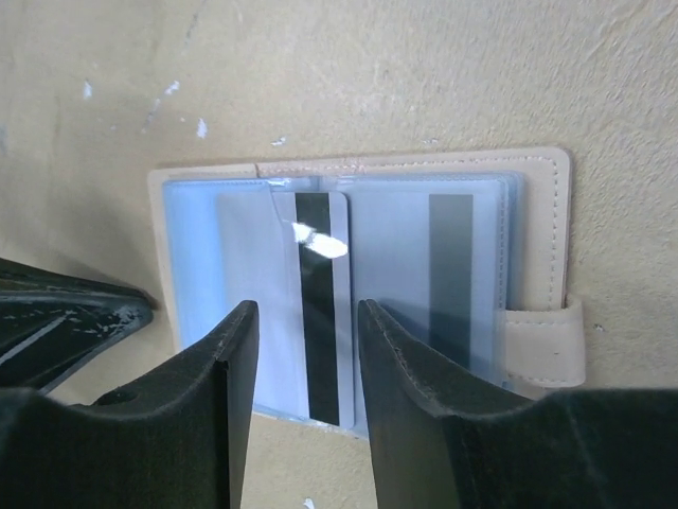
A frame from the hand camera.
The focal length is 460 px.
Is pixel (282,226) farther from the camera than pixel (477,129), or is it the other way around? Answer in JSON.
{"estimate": "pixel (282,226)"}
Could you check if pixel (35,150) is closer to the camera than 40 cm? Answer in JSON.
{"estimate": true}
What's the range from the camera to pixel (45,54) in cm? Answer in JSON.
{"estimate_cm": 21.2}
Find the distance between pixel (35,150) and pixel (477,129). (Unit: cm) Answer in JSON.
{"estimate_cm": 22.2}
